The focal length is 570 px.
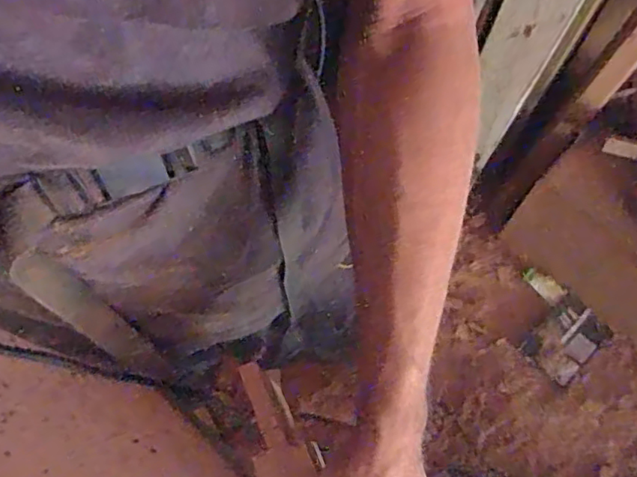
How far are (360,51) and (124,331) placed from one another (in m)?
0.258

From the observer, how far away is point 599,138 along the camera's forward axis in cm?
117.3

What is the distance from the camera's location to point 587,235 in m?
1.269

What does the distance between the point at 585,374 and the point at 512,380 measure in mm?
168

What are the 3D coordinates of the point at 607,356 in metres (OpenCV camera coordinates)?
(0.651, 0.267, 1.245)

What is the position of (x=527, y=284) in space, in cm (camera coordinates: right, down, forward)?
(48.7, 10.7, 130.8)

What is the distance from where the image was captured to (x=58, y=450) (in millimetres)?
488

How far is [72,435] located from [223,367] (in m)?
0.143

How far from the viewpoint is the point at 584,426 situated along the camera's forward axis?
47.80 inches

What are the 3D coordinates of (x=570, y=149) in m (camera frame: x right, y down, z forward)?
(0.542, -0.190, 1.223)

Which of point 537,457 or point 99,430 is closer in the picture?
point 99,430

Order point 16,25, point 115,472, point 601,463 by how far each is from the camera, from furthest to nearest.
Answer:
point 601,463 > point 115,472 > point 16,25

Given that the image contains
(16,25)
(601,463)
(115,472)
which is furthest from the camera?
(601,463)

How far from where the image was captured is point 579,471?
1184 millimetres

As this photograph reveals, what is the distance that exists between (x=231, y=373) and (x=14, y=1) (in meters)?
0.339

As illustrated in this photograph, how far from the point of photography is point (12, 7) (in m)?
0.214

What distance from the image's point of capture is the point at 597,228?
1249 millimetres

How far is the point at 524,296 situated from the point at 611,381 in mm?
266

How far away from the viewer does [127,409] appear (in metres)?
0.494

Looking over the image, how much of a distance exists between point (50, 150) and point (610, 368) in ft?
4.228

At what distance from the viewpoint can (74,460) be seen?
48.5 centimetres

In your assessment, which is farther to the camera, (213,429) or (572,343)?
(572,343)

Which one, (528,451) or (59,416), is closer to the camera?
(59,416)
